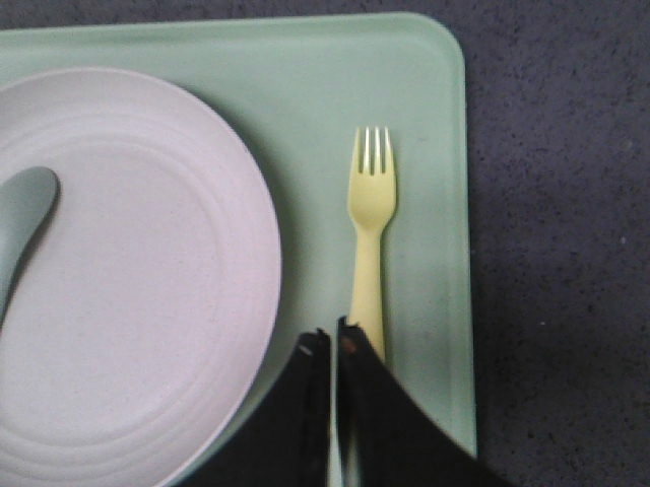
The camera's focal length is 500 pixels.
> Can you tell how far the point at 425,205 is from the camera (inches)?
about 10.3 inches
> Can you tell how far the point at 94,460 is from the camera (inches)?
about 9.5 inches
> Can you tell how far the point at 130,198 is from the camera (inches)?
about 11.0 inches
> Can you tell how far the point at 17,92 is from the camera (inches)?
about 10.9 inches
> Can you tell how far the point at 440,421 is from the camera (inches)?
about 9.2 inches
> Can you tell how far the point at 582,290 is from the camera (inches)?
about 9.6 inches
